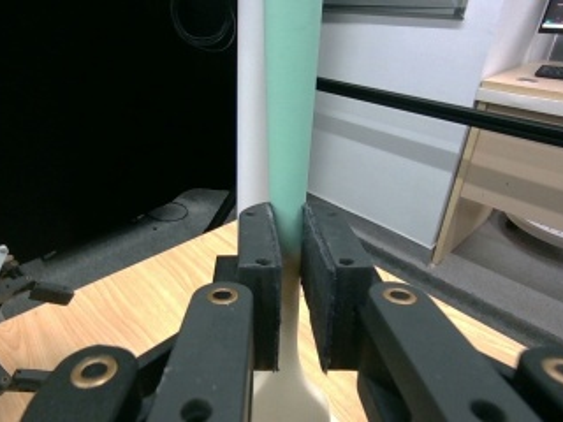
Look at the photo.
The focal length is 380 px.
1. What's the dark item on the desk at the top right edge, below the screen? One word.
Keyboard
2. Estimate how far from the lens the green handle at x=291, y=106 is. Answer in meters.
0.09 meters.
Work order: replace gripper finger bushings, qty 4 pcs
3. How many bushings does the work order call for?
The work order calls for 4 pcs.
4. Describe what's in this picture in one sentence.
A black robot gripper is holding a long mint-green handle with a pale lower end over a light wood tabletop, with a grey floor and a desk in the background.
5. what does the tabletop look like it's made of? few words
Light wood or wood laminate
